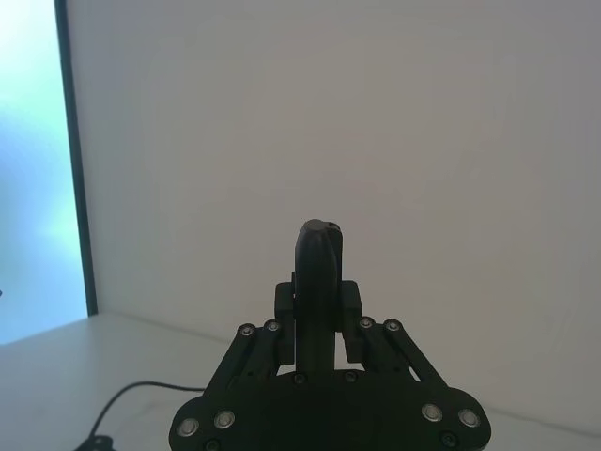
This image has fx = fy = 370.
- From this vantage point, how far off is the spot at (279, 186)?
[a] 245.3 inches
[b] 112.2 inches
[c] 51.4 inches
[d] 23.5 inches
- [d]
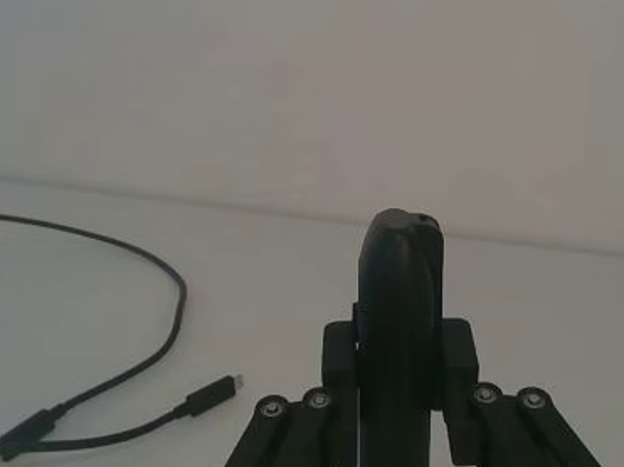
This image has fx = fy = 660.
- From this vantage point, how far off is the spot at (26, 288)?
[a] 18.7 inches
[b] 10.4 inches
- [a]
